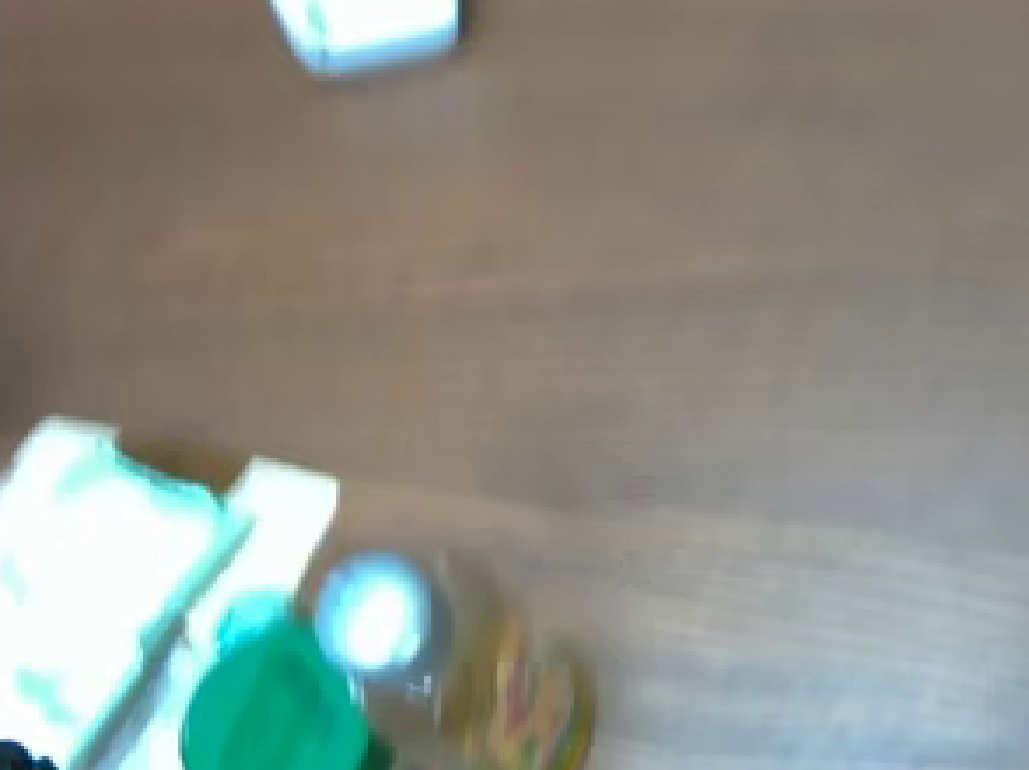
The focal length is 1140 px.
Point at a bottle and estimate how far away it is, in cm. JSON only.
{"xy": [470, 680], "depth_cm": 31.5}
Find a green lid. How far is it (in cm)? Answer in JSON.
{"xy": [285, 757], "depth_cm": 35.5}
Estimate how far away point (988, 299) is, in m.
0.473
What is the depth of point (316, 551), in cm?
47.5
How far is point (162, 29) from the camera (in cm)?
63.6
